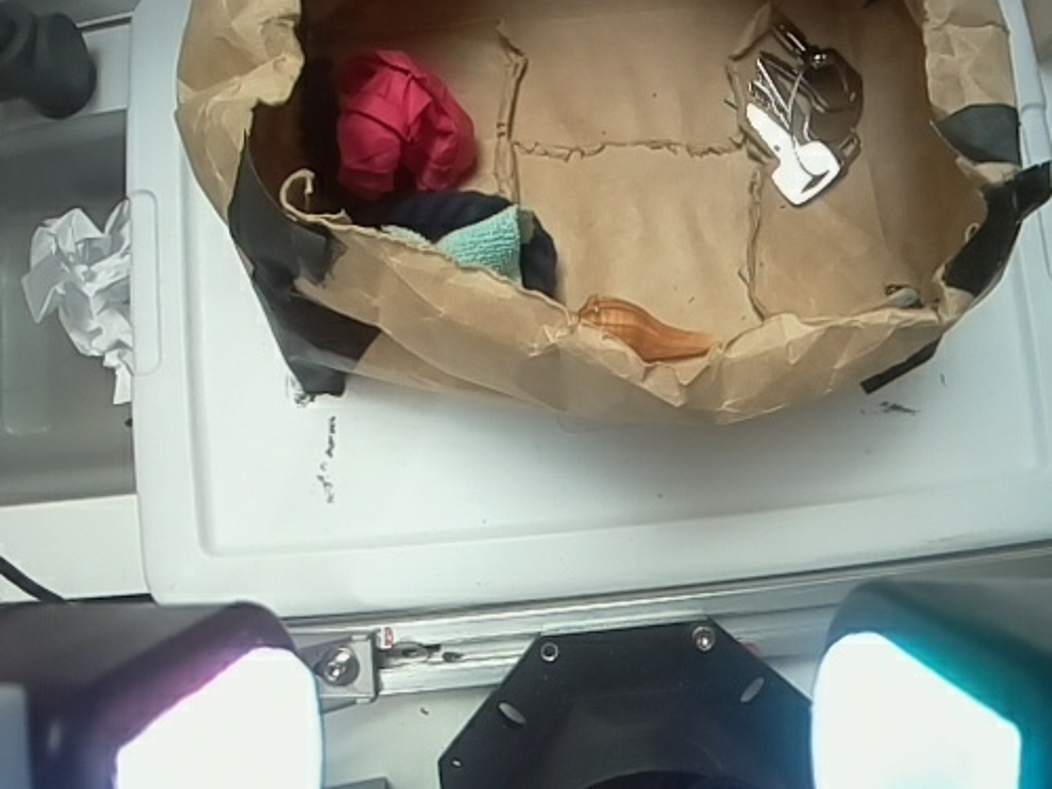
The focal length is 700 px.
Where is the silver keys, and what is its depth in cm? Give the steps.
Pixel: (802, 118)
Edges: (749, 89), (858, 154)
Size in pixels = sqrt((858 - 749)^2 + (154 - 89)^2) = 127 px
Real size: about 5.5 cm
Depth = focal length * real size / size in pixels = 700 * 5.5 / 127 = 30.3 cm
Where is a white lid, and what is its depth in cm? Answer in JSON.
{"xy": [640, 499], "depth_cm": 28.5}
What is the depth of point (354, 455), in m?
0.290
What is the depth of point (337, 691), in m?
0.280
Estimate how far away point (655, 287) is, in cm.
29.6
